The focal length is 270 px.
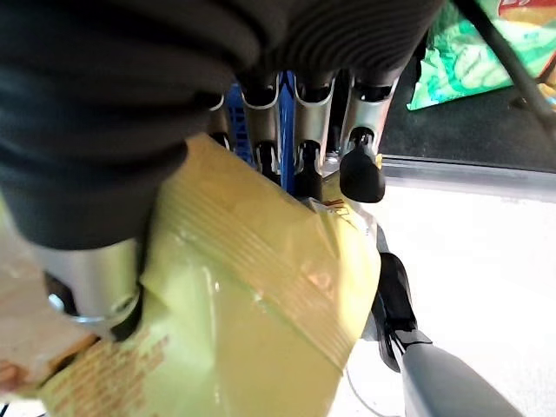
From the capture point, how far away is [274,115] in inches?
5.40

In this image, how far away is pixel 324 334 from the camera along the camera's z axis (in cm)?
8.9

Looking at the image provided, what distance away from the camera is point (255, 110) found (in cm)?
13.2

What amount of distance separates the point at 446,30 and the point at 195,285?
1.590 ft

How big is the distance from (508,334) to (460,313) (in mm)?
92

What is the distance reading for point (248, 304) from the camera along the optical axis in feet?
0.261

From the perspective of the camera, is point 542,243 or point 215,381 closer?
point 215,381

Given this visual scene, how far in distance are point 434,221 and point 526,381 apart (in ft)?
1.181

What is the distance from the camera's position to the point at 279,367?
8.4 cm

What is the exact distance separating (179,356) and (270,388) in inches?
1.15

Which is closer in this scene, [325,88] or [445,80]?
[325,88]

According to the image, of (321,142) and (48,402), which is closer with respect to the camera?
(48,402)

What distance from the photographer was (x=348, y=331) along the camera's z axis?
0.310 ft

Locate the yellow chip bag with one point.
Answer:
(252, 313)

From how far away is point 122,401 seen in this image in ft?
0.254

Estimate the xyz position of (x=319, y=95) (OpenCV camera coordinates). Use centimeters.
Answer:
(2.4, -5.5, 12.0)

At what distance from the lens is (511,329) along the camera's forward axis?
552 mm

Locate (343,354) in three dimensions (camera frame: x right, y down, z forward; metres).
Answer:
(0.026, 0.044, 0.092)
